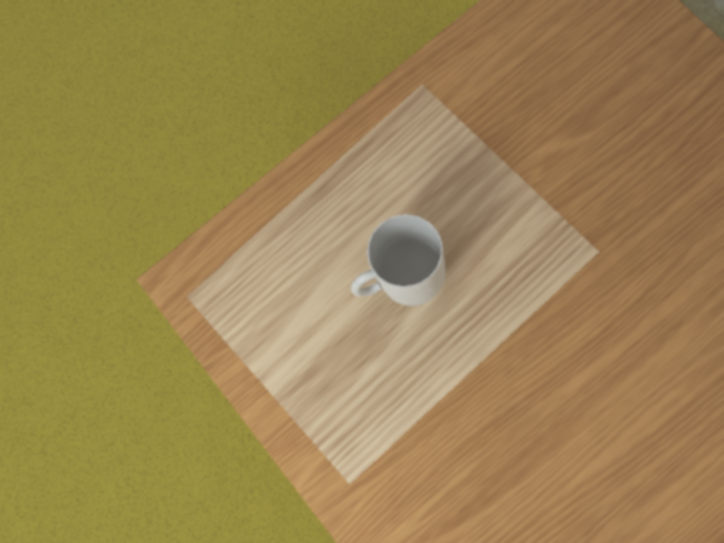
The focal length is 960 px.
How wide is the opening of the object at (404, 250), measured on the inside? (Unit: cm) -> 7.6 cm.
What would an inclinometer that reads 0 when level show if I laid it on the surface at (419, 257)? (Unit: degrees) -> 0°.
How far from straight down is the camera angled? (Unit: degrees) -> 16°.
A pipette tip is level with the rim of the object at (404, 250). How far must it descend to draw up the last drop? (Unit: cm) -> 9.6 cm.
